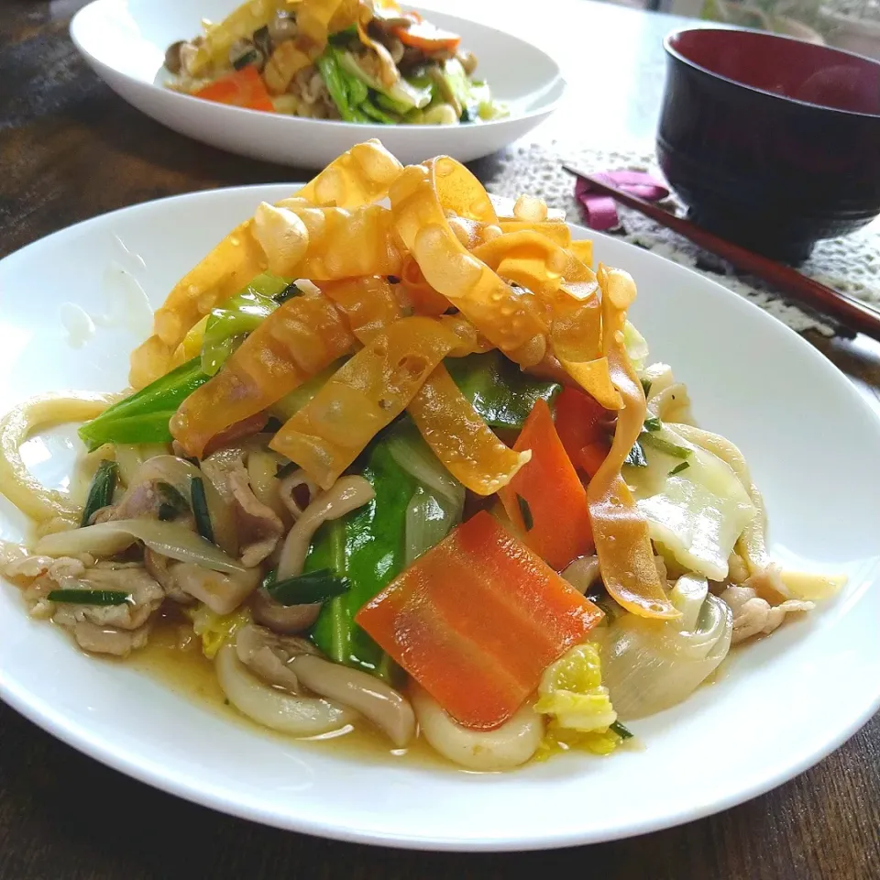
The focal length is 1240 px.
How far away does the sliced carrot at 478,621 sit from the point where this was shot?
26.2 centimeters.

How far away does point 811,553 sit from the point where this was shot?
29.4 centimeters.

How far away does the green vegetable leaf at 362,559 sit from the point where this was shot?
27.0 centimeters.

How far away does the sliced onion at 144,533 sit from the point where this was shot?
27.3 centimeters.

